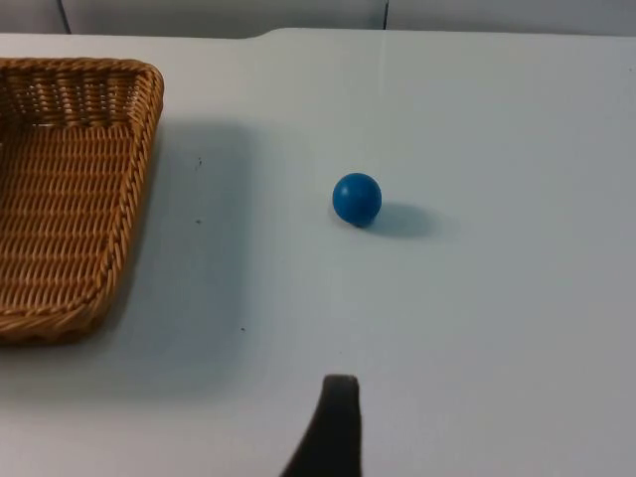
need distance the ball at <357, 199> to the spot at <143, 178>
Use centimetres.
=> 18.1
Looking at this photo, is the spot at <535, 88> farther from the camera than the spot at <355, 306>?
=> Yes.
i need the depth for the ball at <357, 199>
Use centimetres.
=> 50.3
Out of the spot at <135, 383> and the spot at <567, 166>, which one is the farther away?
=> spot at <567, 166>
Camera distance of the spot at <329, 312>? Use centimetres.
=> 47.3
